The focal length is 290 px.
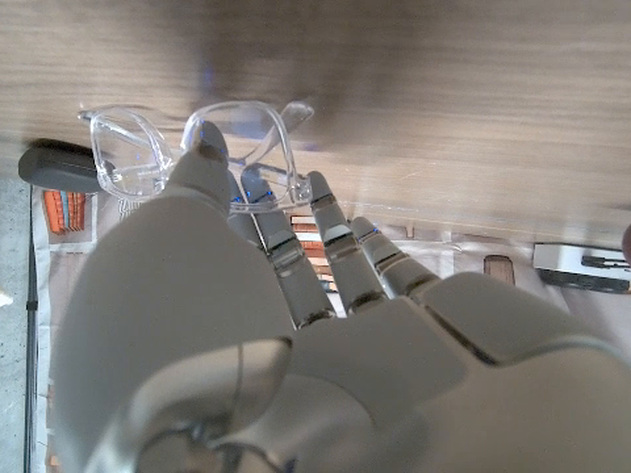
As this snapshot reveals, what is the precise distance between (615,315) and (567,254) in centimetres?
18.7

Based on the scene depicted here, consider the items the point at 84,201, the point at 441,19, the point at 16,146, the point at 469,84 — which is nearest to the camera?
the point at 441,19

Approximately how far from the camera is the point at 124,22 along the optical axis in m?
0.082

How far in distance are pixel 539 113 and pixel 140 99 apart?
16.7cm

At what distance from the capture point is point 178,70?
0.106 metres

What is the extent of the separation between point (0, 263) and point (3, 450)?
20.86 inches

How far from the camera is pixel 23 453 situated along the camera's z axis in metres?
0.757

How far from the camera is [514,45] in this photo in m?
0.084

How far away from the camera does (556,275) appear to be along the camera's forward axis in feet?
1.990

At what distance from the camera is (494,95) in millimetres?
108

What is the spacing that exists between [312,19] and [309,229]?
0.593m

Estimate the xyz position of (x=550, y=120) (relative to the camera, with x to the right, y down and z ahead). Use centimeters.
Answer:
(8.7, -4.0, 12.4)

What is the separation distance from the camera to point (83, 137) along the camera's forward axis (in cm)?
21.0

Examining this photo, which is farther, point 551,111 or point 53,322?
point 53,322

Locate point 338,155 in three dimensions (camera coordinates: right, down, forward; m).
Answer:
(0.014, -0.048, 0.194)

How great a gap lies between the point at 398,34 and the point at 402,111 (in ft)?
0.149

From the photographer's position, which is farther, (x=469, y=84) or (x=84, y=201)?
(x=84, y=201)

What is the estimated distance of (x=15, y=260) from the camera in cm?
74.9

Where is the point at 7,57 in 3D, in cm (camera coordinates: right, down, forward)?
(-12.3, -6.6, 10.4)

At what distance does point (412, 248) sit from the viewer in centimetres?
65.3

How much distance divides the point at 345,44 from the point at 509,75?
51mm

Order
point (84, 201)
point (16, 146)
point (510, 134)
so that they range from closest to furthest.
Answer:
point (510, 134) → point (16, 146) → point (84, 201)

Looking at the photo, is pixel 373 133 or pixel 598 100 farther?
pixel 373 133
